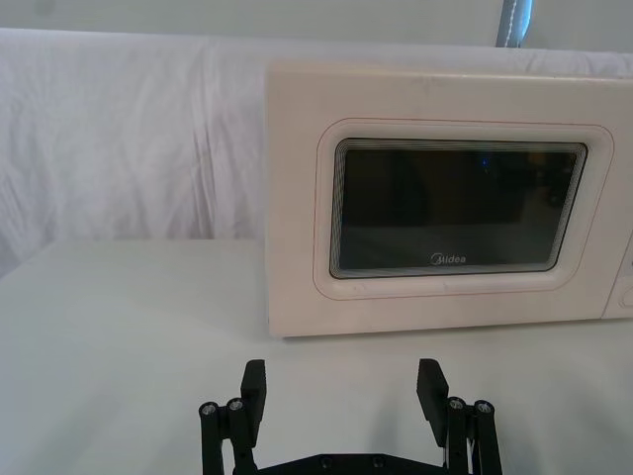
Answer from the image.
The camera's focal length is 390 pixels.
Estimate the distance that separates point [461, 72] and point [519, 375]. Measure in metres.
0.266 m

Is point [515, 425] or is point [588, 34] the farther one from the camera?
point [588, 34]

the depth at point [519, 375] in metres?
0.351 m

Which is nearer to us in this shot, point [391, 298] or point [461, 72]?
point [461, 72]

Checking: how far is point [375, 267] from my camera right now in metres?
0.362 m

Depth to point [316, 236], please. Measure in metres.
0.335 m

